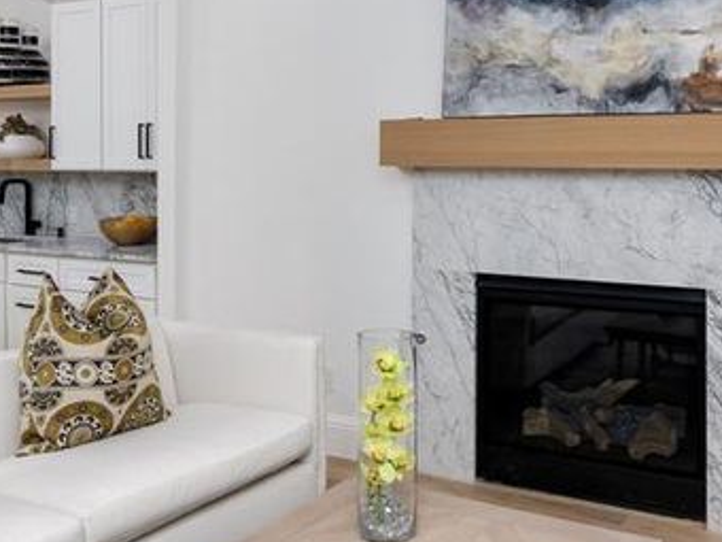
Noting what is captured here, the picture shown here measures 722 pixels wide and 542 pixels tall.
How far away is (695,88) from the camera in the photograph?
10.4 feet

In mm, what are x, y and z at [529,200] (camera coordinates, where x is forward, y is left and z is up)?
(3614, -675, 286)

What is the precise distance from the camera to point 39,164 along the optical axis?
5.44 m

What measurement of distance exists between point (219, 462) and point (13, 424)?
2.06 ft

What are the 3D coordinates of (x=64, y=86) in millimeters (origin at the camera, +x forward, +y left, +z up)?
(5168, 1657, 1054)

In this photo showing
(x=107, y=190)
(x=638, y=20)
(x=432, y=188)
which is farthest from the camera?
(x=107, y=190)

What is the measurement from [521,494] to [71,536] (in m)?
1.96

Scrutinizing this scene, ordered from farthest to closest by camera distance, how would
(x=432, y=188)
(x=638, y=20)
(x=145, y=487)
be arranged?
(x=432, y=188) > (x=638, y=20) > (x=145, y=487)

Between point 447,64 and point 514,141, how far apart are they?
46cm

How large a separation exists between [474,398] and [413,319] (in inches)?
16.1

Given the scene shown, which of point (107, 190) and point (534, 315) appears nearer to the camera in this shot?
point (534, 315)

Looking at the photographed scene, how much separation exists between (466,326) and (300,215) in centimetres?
94

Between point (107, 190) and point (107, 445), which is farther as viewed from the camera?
point (107, 190)

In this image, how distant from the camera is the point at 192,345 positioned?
11.1ft

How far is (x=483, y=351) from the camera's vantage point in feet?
12.5

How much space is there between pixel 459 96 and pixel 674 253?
1029 millimetres

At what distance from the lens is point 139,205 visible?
5.59 m

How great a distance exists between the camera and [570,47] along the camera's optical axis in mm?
3389

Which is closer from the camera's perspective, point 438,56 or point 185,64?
point 438,56

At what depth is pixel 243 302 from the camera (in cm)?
444

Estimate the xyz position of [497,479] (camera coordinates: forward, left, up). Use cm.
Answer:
(386, -57, -82)

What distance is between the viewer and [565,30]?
3.39m

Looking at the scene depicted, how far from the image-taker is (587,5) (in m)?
3.34
